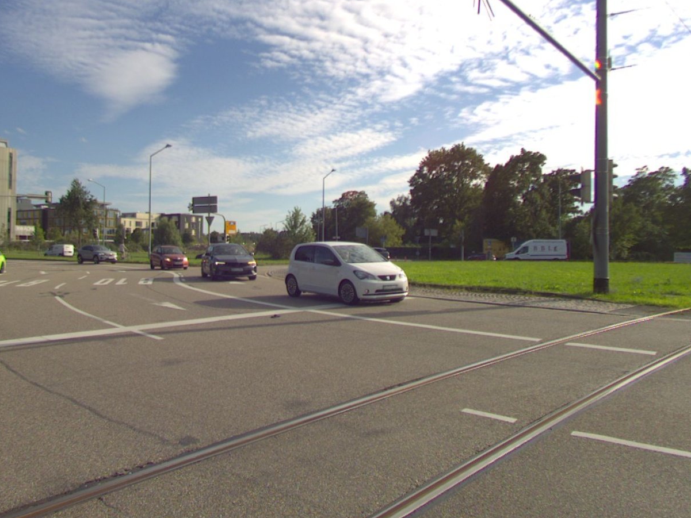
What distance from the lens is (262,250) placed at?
71.7 m

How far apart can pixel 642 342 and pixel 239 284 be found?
14.2m

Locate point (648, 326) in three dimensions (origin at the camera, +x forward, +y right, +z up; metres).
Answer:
(10.84, 5.10, -1.10)

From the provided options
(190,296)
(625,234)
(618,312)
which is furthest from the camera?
(625,234)

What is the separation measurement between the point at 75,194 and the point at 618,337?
2942 inches

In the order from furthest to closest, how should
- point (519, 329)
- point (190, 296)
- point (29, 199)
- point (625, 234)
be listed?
point (625, 234) > point (29, 199) > point (190, 296) > point (519, 329)

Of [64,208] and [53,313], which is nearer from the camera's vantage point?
[53,313]

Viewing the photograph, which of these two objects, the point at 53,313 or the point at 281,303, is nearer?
the point at 53,313

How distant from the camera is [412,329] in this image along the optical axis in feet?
32.6

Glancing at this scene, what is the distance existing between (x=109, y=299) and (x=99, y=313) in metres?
3.42

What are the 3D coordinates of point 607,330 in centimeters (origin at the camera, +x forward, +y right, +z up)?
(1036, 425, -112)

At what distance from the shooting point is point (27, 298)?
14.6m

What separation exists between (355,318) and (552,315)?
3.95m

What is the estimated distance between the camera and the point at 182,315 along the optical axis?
1144cm

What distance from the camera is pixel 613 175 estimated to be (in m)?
15.7

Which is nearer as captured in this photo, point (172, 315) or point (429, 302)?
point (172, 315)

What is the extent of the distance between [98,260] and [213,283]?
93.8ft

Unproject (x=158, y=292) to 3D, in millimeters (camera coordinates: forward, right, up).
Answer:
(16794, -5662, -1012)

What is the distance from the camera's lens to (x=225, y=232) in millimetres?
64578

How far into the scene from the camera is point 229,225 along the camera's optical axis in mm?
65329

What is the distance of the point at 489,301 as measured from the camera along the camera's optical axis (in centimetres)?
1442

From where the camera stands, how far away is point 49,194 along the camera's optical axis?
44.8 meters

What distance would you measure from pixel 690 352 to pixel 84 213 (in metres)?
77.3
